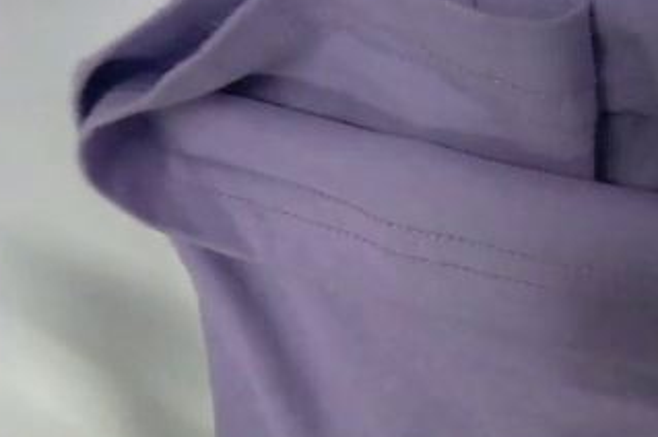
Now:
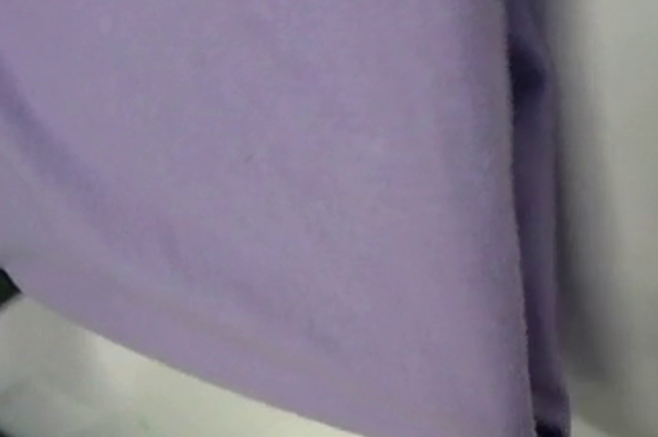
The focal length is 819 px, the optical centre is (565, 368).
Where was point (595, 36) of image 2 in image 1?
out of view
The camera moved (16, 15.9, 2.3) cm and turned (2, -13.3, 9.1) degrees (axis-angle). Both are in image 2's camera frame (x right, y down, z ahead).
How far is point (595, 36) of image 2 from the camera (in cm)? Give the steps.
Match in image 1: out of view, so can't triangulate
Depth ≈ 12.2 cm
